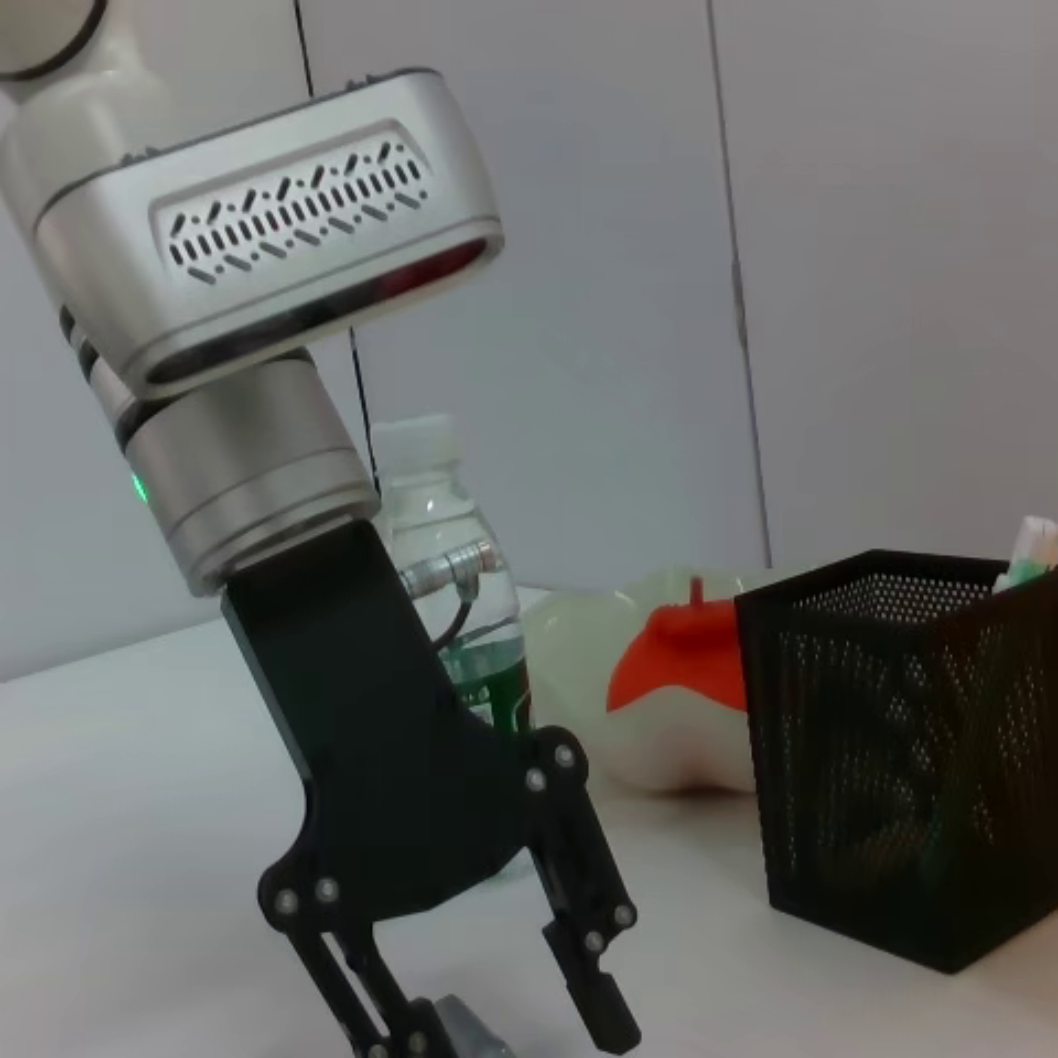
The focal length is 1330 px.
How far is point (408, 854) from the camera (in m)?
0.311
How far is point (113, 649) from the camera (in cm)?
99.5
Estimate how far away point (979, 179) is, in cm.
61.5
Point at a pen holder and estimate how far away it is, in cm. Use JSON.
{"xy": [907, 688], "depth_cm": 38.6}
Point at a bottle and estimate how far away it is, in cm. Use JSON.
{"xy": [441, 541], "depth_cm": 49.1}
